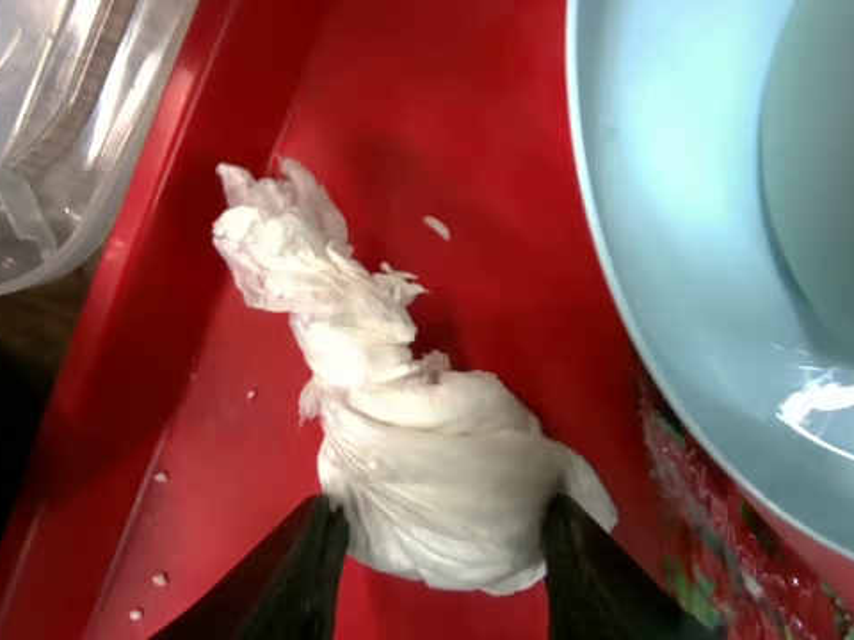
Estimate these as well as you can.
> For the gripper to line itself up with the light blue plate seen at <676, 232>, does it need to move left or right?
right
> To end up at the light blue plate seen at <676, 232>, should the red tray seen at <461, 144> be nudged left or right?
right
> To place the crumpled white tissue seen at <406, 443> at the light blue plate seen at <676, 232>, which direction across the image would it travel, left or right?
right
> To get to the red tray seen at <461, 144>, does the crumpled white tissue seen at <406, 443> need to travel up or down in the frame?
up
